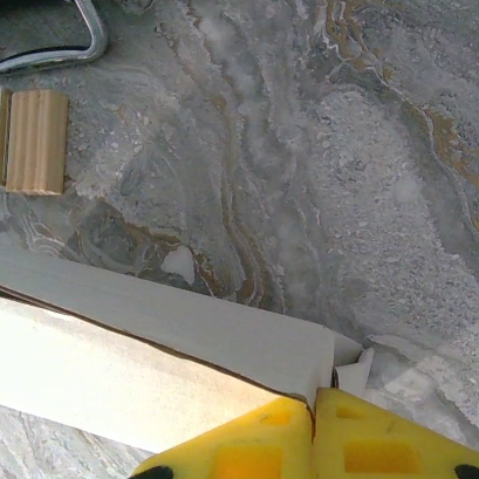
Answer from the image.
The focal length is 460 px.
Input: Should the handle go down or up in the frame in order to reach the tan ribbed wooden block at pixel (38, 145)?
Output: down
Input: Does the tan ribbed wooden block at pixel (38, 145) measure less than 1 centimeter in width? Answer yes or no.
Output: no
